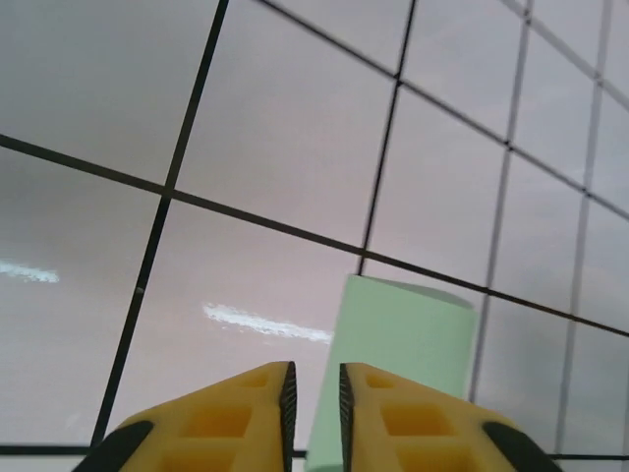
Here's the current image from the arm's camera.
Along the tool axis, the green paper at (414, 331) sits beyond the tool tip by 102 mm.
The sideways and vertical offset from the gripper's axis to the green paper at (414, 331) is 54 mm to the right and 70 mm down.
